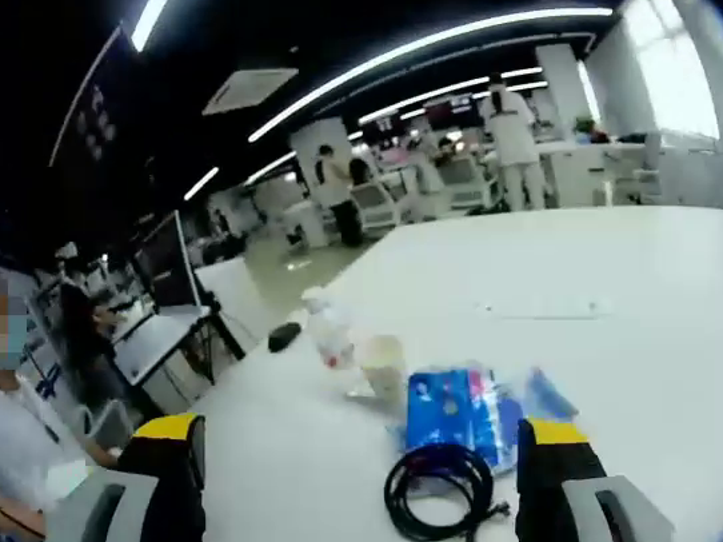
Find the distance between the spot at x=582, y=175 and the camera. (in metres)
2.131 m
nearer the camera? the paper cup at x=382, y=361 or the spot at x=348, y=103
the paper cup at x=382, y=361
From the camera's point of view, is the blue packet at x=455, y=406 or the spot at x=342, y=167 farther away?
the spot at x=342, y=167
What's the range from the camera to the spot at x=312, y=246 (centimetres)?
436.5 cm
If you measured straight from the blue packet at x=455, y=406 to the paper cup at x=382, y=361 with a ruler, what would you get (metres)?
0.115 m
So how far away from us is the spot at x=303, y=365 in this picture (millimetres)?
527 mm
